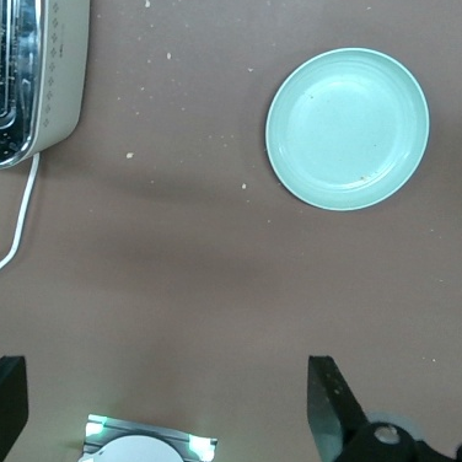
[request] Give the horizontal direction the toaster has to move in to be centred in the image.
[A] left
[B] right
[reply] [B] right
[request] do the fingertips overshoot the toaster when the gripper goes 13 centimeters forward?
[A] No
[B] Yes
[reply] [A] No
